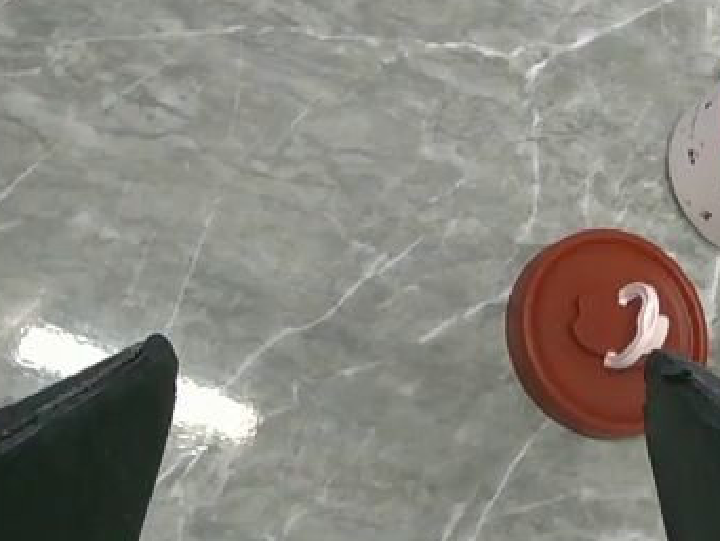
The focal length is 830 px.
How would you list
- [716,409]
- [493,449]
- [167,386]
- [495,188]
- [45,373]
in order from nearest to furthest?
[716,409]
[167,386]
[45,373]
[493,449]
[495,188]

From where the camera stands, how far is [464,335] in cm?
43.7

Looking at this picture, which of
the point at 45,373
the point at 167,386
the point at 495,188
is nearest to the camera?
the point at 167,386

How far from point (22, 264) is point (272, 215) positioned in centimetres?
12.0

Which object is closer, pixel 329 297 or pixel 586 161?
pixel 329 297

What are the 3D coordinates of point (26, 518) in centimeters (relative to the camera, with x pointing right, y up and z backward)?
(-4.0, -3.0, -10.2)

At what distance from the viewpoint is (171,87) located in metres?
0.442

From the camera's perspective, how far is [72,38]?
1.438ft

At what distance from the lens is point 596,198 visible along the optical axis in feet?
1.561

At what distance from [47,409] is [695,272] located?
43.7cm

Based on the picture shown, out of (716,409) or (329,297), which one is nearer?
(716,409)

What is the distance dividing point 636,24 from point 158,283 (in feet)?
1.110

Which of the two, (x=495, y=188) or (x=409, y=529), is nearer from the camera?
(x=409, y=529)

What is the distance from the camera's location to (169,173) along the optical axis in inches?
16.90

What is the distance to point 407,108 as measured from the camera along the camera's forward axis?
466 mm

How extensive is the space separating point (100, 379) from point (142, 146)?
32.2cm

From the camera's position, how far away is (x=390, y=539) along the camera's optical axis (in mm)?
402

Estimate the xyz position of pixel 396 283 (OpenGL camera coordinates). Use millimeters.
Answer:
(20, -7, -437)

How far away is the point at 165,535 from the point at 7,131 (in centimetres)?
20.9

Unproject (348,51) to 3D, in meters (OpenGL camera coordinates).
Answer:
(-0.006, 0.124, -0.468)

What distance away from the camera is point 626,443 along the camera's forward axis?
43.9 centimetres

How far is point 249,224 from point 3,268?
116 mm

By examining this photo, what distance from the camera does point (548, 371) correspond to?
42.3 cm
